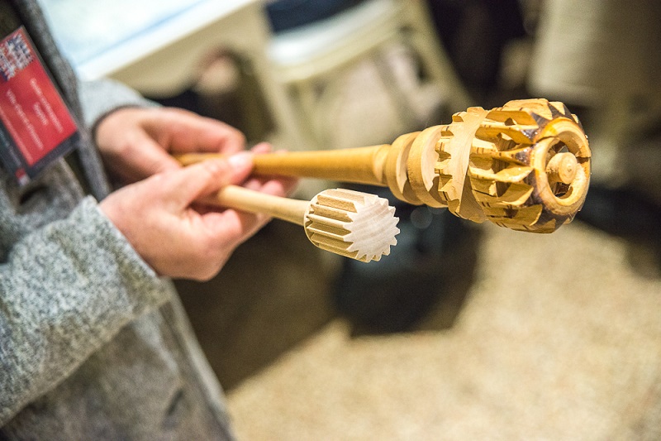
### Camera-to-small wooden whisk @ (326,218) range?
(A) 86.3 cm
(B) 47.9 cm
(B)

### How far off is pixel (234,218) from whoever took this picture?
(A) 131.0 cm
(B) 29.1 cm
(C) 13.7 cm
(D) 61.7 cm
(D)

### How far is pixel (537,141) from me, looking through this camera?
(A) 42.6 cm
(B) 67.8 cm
(A)

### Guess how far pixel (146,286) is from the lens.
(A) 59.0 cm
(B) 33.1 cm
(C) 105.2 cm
(A)

